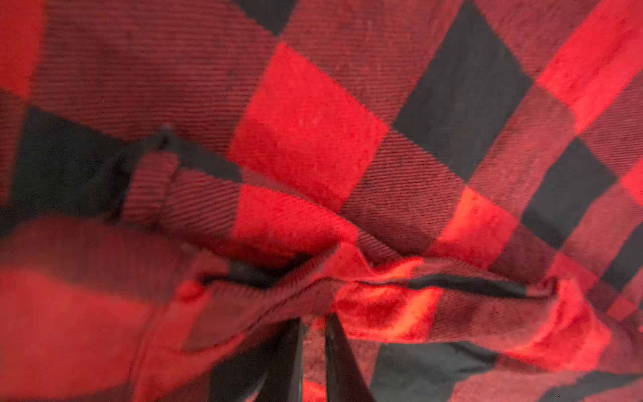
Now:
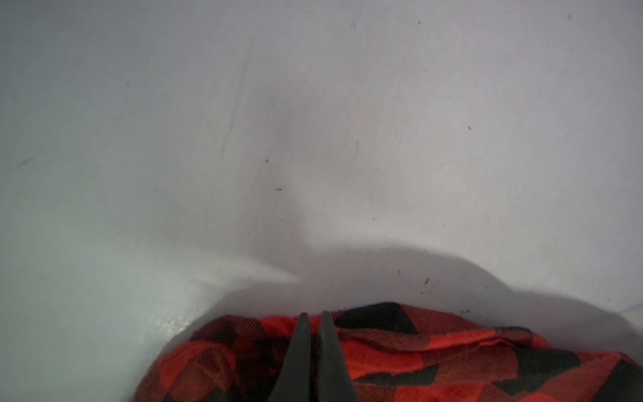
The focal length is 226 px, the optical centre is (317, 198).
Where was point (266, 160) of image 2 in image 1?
out of view
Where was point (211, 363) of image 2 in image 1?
moved
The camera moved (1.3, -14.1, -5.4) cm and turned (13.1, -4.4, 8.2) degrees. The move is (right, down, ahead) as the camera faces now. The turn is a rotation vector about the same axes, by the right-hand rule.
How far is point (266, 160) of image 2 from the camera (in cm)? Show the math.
Same point in image 1: out of view, so can't triangulate
Depth ≈ 10.2 cm
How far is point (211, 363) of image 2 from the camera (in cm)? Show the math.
Same point in image 1: it moved, so can't triangulate
Depth ≈ 9.3 cm
